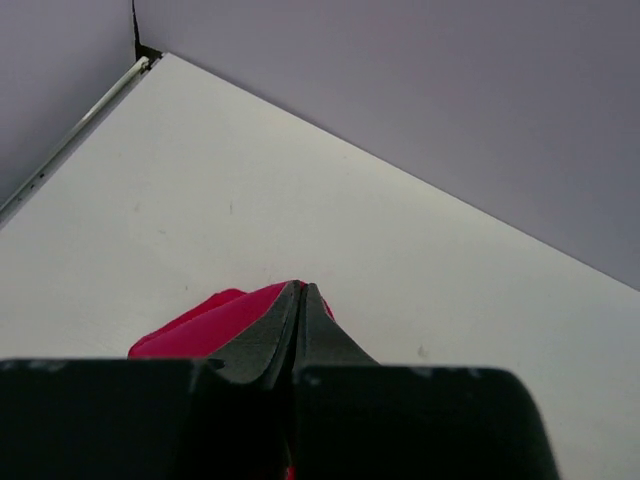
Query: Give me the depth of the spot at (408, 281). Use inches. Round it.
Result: Roughly 20 inches
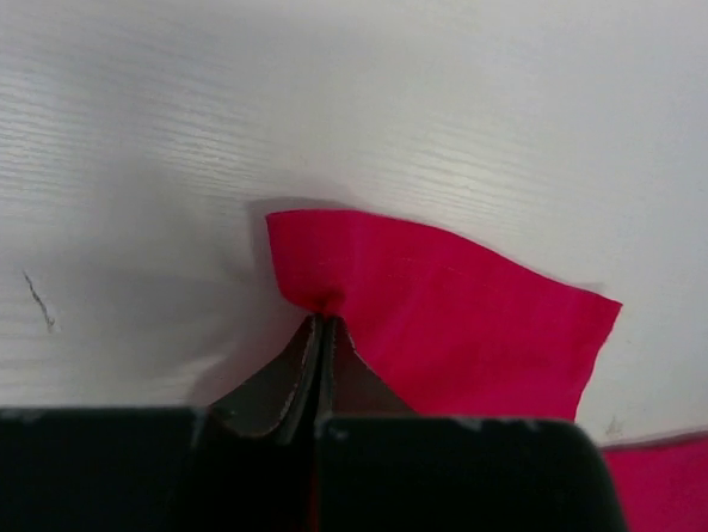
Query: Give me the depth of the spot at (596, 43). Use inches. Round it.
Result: Roughly 8 inches
